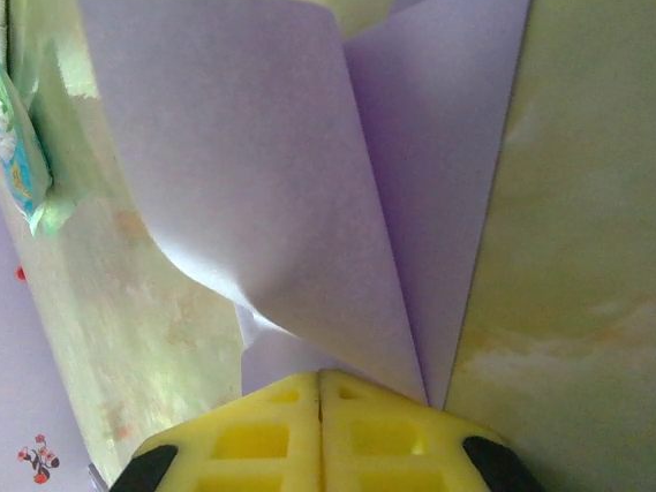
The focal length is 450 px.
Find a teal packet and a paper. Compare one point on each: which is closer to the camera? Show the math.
Teal packet: at (25, 168), depth ≈ 23.1 cm
Paper: at (235, 108), depth ≈ 5.8 cm
Comparison: 5.8 < 23.1
Closer: paper
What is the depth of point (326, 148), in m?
0.06
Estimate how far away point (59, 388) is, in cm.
68.7
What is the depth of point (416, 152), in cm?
6.2
